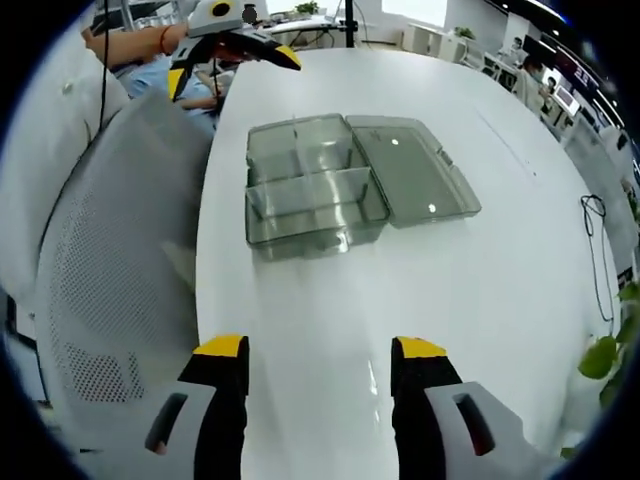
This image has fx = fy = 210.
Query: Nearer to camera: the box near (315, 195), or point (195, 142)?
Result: The box near (315, 195)
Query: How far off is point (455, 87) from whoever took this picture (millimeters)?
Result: Approximately 386 mm
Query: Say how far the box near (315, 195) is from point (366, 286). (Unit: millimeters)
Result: Approximately 98 mm
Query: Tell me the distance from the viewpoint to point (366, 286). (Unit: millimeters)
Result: Approximately 183 mm
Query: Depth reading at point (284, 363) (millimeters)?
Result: Approximately 157 mm
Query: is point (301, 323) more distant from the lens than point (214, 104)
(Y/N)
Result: N
